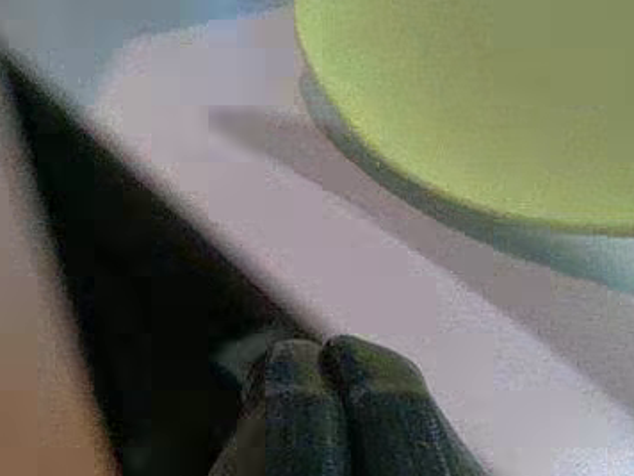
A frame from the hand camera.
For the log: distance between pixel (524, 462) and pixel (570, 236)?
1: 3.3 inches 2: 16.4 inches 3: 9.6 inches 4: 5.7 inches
1
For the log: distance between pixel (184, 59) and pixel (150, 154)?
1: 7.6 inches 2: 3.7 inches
2
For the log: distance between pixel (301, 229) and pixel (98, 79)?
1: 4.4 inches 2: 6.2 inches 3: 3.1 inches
2
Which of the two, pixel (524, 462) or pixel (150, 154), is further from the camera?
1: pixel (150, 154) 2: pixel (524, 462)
1
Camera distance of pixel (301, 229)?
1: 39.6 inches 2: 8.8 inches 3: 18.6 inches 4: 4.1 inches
2
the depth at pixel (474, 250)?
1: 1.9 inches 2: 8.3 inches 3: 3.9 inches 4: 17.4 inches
2
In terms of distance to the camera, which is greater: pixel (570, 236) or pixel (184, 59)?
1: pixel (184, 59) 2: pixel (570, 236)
1
